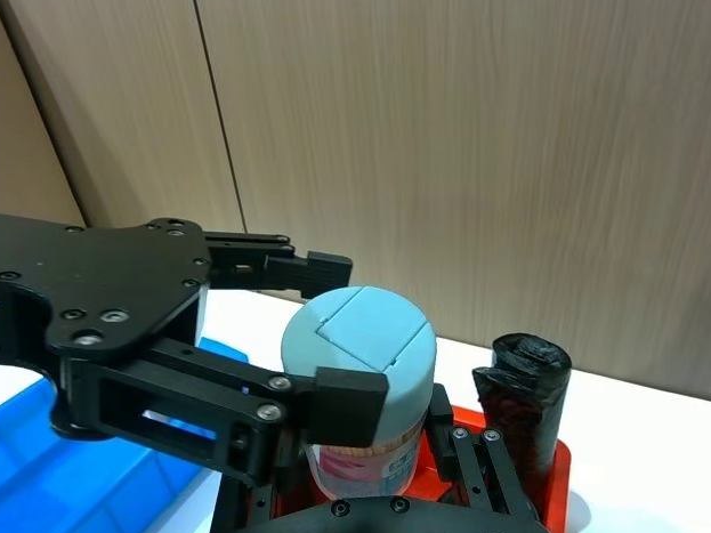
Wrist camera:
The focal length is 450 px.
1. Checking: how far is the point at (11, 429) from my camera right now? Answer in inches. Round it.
16
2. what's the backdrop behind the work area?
light wood-grain panels
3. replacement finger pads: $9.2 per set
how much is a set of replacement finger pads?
$9.2 per set
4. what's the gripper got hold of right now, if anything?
It looks to be gripping a clear tub with a light blue lid.
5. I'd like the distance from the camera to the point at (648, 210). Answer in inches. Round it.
15
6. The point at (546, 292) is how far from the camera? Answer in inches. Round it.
18
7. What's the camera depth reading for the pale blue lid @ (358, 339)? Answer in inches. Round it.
5
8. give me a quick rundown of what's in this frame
Black gripper hardware is around a clear container with a light blue lid, above a red bin. A black plastic roll stands in the bin on the right, and a blue bin is at lower left. Everything is on a white surface in front of a wood-grain panel.
